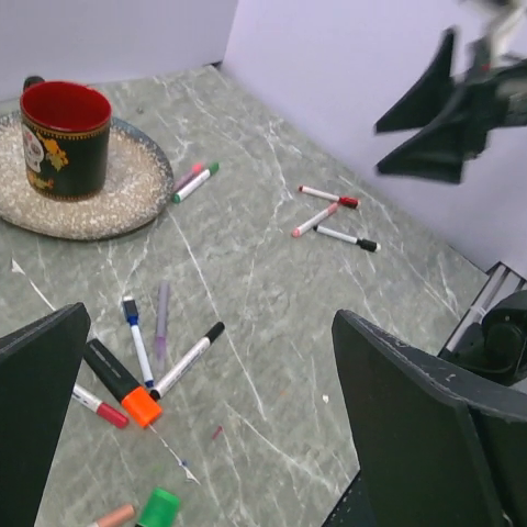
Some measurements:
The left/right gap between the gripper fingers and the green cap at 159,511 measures 5.0 cm left.
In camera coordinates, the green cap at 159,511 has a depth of 36.4 cm.
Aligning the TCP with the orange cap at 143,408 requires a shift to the left.
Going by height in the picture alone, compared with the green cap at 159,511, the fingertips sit higher.
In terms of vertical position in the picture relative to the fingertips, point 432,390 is further down.
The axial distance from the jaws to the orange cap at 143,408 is 7.5 cm.
